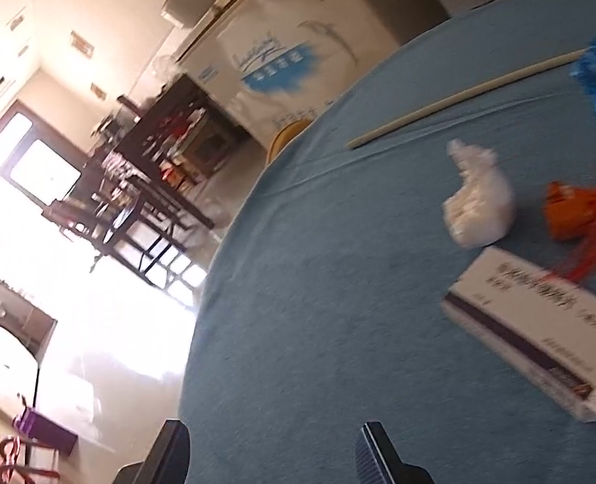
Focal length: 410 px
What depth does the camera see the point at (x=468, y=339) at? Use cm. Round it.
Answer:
approximately 19 cm
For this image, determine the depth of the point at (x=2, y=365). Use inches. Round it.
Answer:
approximately 113 in
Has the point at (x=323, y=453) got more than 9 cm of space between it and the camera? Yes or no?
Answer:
yes
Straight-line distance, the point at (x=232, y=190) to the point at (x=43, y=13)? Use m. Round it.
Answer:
approximately 3.20 m
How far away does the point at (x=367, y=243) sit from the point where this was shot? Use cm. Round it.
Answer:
approximately 30 cm
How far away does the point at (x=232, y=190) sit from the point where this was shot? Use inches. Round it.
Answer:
approximately 109 in
